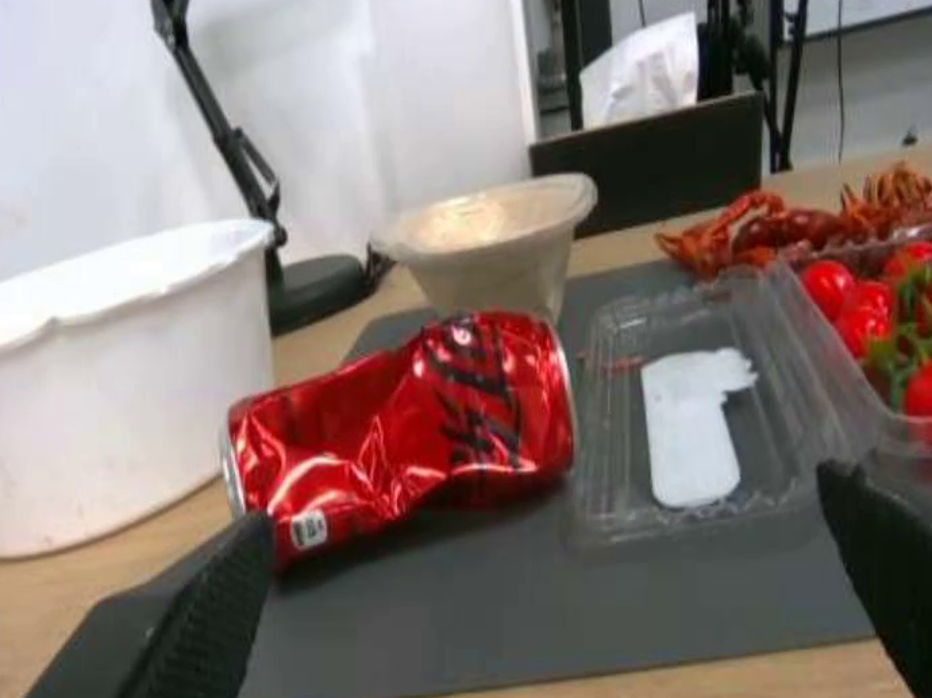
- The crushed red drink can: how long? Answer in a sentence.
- In real life, the crushed red drink can is about 13.3 cm long.
